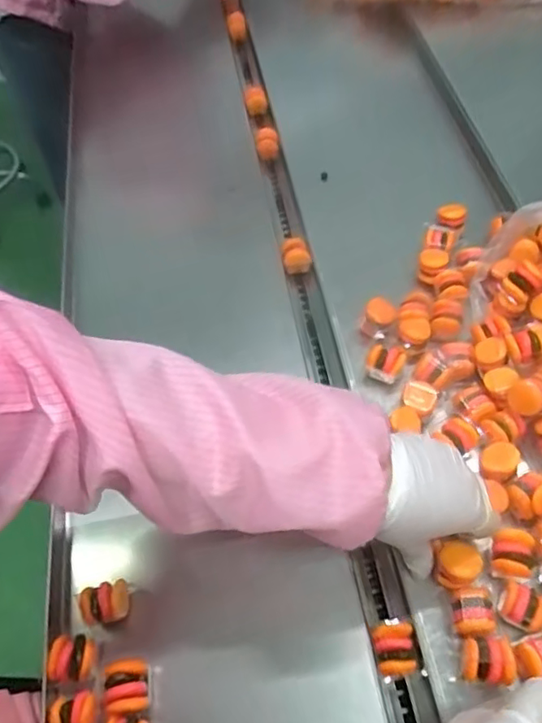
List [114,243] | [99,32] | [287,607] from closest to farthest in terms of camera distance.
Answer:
[287,607] < [99,32] < [114,243]

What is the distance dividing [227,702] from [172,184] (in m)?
1.122

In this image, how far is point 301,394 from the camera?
1.231ft

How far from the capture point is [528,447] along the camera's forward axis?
48.6cm

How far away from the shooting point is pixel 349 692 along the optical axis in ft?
1.322

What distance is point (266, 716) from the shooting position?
0.408 m

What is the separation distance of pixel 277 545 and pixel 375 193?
3.183ft

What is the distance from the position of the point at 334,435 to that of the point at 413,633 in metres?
0.179

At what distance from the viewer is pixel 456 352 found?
1.733 feet

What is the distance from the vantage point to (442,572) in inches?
16.77

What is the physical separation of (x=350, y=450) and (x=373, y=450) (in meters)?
0.013

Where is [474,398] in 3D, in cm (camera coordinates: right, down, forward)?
(17.4, 3.2, 50.2)

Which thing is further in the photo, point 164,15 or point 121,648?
point 164,15

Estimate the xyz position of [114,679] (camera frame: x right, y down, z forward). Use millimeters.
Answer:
(-107, 217, 397)

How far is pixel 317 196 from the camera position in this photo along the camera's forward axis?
1307 millimetres

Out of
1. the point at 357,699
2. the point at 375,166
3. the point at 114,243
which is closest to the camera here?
the point at 357,699

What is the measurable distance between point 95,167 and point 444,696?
117.8 centimetres

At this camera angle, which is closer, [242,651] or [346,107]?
[242,651]

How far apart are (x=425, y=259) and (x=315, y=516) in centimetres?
34.6

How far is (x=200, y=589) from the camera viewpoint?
461 millimetres

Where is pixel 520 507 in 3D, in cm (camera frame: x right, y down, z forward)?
(19.1, 11.2, 44.7)

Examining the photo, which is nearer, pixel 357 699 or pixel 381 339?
pixel 357 699

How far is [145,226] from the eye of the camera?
4.607 ft
